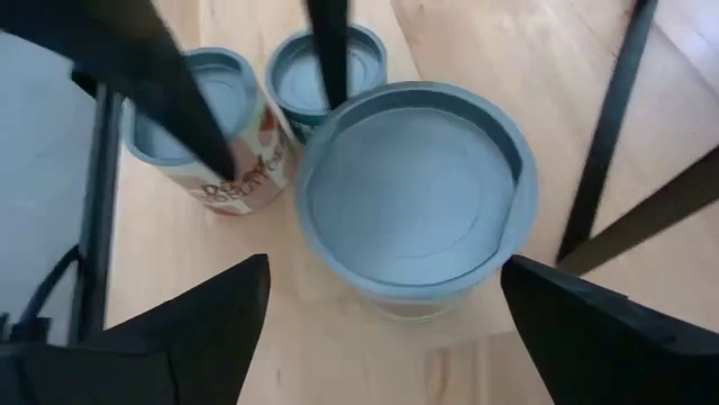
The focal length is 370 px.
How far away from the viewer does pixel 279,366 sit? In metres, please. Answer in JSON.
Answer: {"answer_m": 0.163}
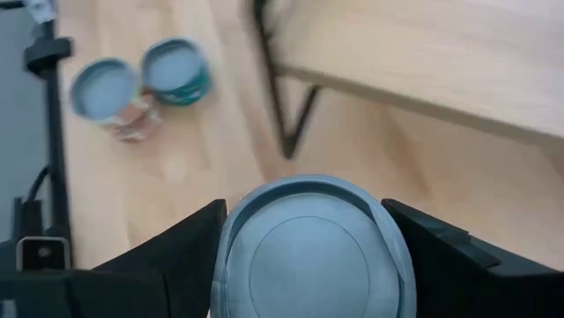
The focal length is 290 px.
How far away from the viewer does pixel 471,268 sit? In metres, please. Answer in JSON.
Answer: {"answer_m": 0.063}
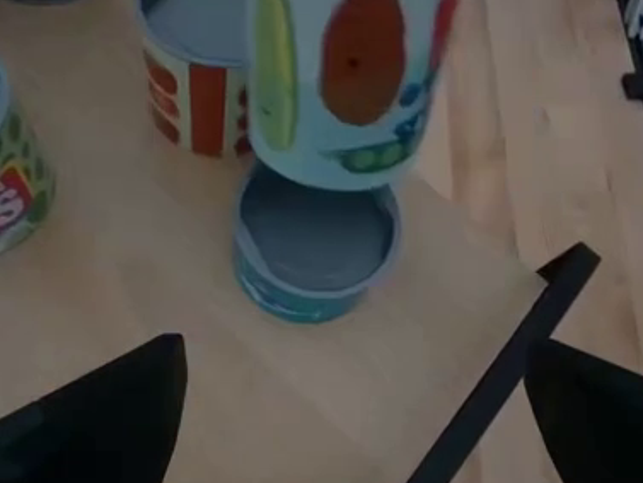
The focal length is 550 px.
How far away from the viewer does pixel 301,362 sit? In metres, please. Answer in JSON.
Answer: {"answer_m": 0.209}
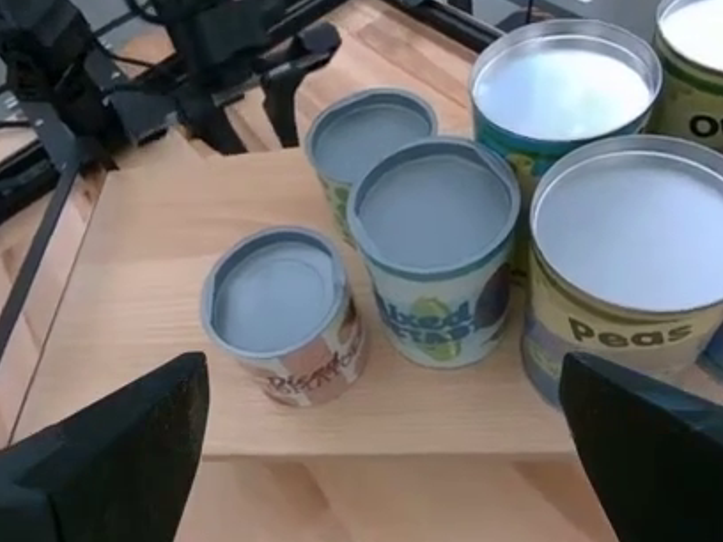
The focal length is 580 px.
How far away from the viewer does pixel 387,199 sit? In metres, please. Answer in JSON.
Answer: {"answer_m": 0.231}
